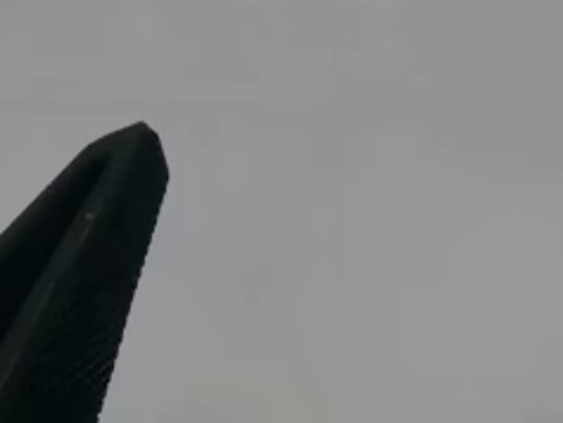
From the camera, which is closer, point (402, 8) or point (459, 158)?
point (459, 158)

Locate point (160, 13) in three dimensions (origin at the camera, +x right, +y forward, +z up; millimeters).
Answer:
(-60, 409, 102)

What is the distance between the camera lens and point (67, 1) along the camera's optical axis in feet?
1.38

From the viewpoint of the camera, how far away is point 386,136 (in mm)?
336

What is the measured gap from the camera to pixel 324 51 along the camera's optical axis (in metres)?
0.38

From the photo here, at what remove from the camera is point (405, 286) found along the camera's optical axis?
278 millimetres

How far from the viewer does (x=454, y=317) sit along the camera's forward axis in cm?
26.7

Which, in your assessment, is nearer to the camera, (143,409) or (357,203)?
(143,409)

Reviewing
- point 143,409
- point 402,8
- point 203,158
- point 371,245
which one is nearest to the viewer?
point 143,409

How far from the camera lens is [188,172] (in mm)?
325

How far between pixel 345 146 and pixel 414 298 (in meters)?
0.09

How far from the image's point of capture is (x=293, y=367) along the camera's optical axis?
0.26 metres

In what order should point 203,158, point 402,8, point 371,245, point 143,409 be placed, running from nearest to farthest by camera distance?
1. point 143,409
2. point 371,245
3. point 203,158
4. point 402,8

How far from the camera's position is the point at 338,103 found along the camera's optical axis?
353 mm

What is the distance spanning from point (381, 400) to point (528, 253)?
0.09 metres

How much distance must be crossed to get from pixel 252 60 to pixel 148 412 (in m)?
0.19

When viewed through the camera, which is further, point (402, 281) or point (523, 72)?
point (523, 72)

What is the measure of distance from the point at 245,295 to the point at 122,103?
126 millimetres

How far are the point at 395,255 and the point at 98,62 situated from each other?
0.588 ft

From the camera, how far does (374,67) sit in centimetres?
37.0

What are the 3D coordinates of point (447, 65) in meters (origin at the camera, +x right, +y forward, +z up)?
(0.082, 0.370, 0.072)

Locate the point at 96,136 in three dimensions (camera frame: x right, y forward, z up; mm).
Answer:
(-76, 343, 32)

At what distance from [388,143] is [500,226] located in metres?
0.06
